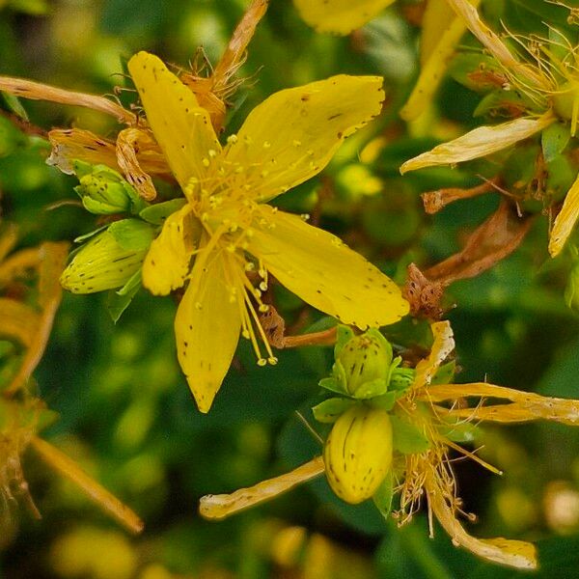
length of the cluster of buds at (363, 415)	1 cm
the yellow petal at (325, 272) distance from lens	10 cm
